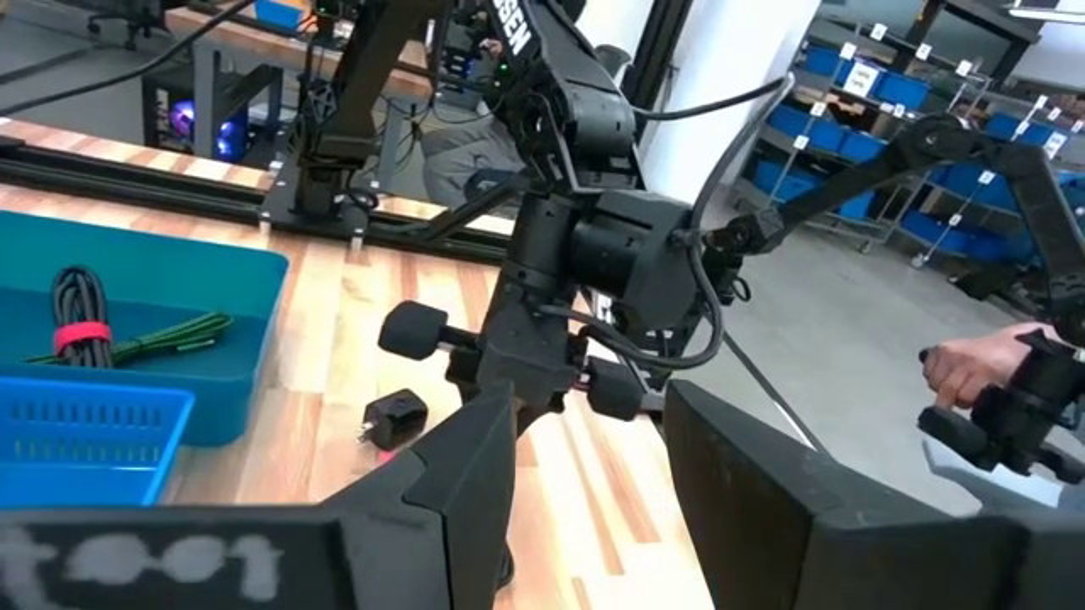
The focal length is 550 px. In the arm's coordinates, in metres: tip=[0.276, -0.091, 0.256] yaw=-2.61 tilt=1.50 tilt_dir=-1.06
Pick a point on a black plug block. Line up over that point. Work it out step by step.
Black plug block: at (397, 414)
Where the gripper would land: below the picture
Error right in the picture ≈ -0.065 m
Error up in the picture ≈ 0.259 m
Picture right, in the arm's axes = (cos(yaw), sin(yaw)) = (cos(-2.61), sin(-2.61)) = (-0.862, -0.507)
Picture up, in the arm's axes = (-sin(yaw), cos(yaw)) = (0.507, -0.862)
Move = error right · picture right + error up · picture up = -0.065 · (-0.862, -0.507) + 0.259 · (0.507, -0.862) = (0.187, -0.190) m
Goal = tip + move = (0.276, -0.091) + (0.187, -0.190) = (0.463, -0.281) m
Length of the move = √(0.187² + (-0.190)²) = 0.267 m
Lined up before the move (within 0.02 m)? 0.267 ≥ 0.02, so no
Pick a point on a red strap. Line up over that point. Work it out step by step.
Red strap: at (80, 331)
Where the gripper would land: below the picture
Error right in the picture ≈ -0.290 m
Error up in the picture ≈ 0.247 m
Picture right, in the arm's axes = (cos(yaw), sin(yaw)) = (cos(-2.61), sin(-2.61)) = (-0.862, -0.507)
Picture up, in the arm's axes = (-sin(yaw), cos(yaw)) = (0.507, -0.862)
Move = error right · picture right + error up · picture up = -0.290 · (-0.862, -0.507) + 0.247 · (0.507, -0.862) = (0.375, -0.066) m
Goal = tip + move = (0.276, -0.091) + (0.375, -0.066) = (0.651, -0.157) m
Length of the move = √(0.375² + (-0.066)²) = 0.381 m
Lined up before the move (within 0.02 m)? 0.381 ≥ 0.02, so no
